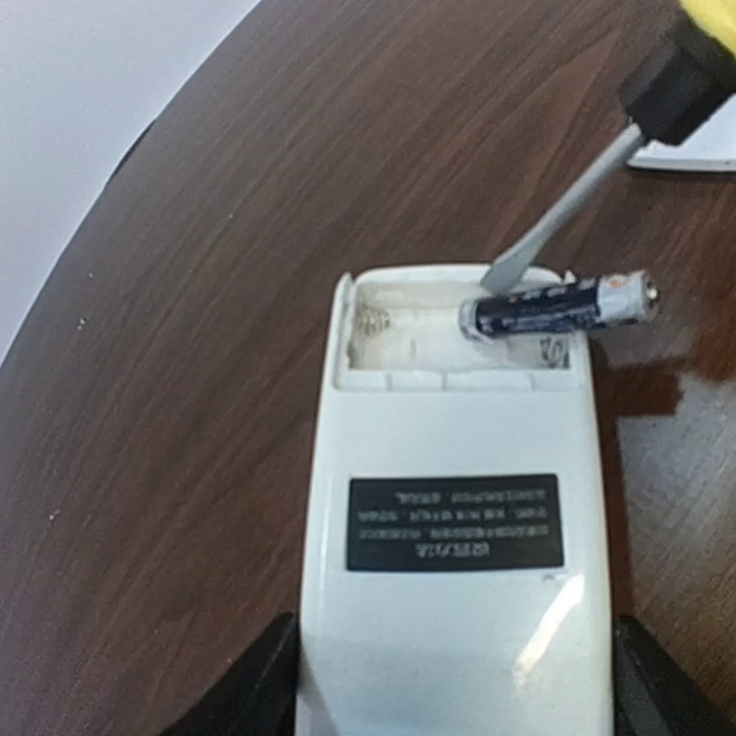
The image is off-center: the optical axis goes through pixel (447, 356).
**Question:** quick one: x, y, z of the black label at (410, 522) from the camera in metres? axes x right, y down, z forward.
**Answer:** (-0.006, 0.028, 0.092)

